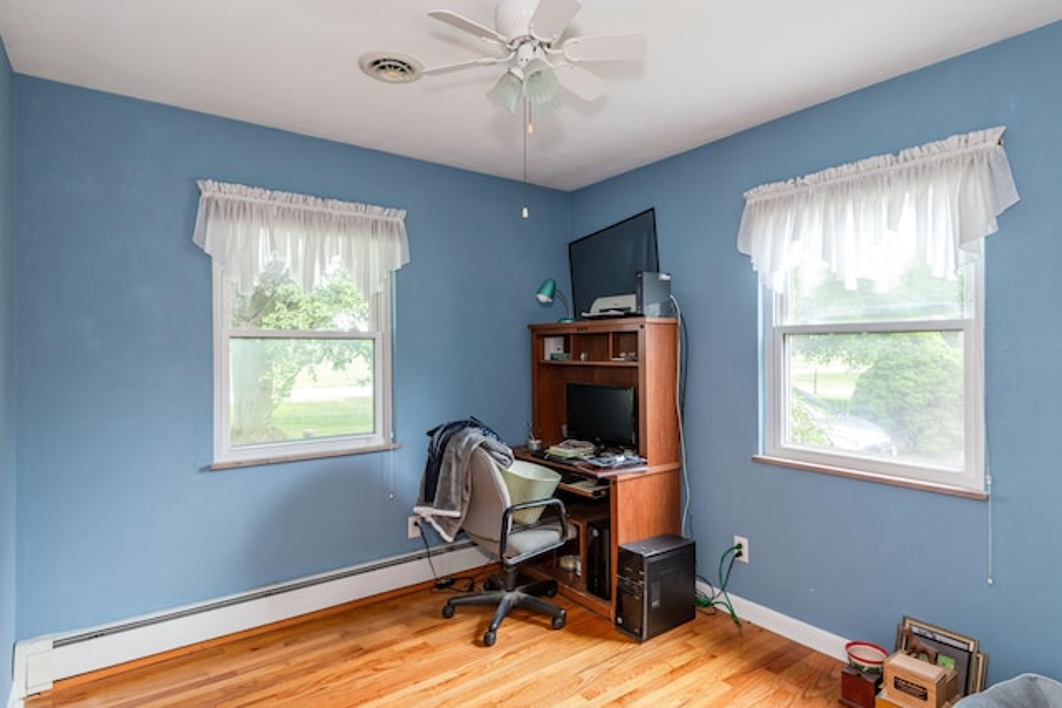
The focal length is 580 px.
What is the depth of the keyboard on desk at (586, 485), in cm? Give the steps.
Endpoints: (560, 480), (608, 491)
Real size ≈ 26.8 cm
Size in pixels = √((608 − 560)² + (491 − 480)²) = 49 px
Depth = focal length × real size / size in pixels = 580 × 26.8 / 49 = 317.2 cm
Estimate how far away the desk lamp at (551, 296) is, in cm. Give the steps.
Endpoints: (543, 280), (571, 322)
Real size ≈ 31.7 cm
Size in pixels = √((571 − 543)² + (322 − 280)²) = 50 px
Depth = focal length × real size / size in pixels = 580 × 31.7 / 50 = 367.7 cm
